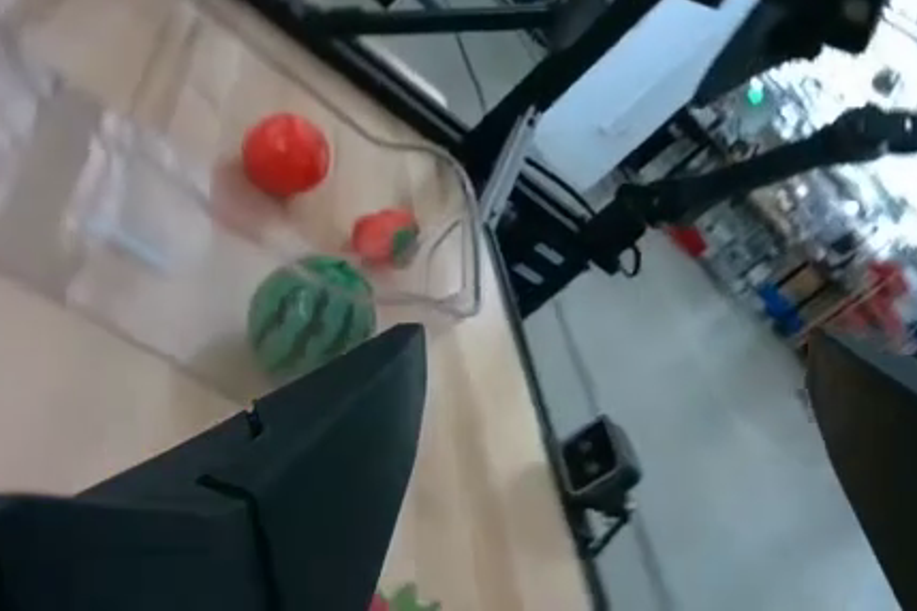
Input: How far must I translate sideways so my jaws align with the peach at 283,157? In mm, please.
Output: 194 mm to the left
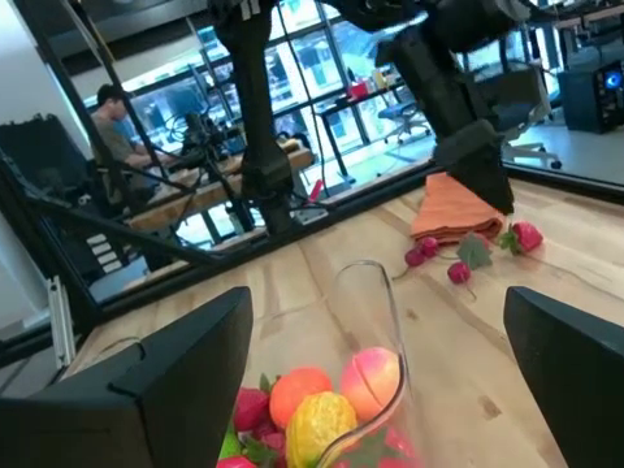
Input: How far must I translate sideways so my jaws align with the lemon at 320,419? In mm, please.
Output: 30 mm to the left
